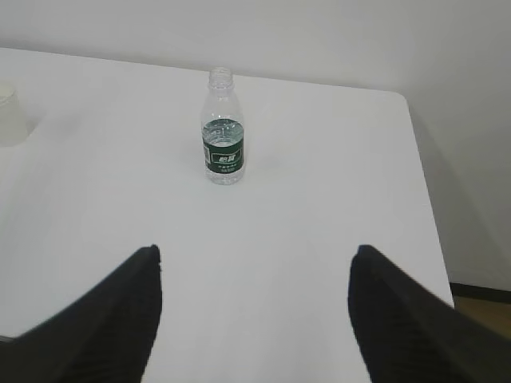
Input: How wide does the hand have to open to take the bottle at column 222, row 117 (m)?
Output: 0.053 m
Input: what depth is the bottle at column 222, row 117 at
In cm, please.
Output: 50.7 cm
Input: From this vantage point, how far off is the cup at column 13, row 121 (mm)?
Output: 591 mm
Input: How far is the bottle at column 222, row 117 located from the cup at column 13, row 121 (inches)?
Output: 13.0 in
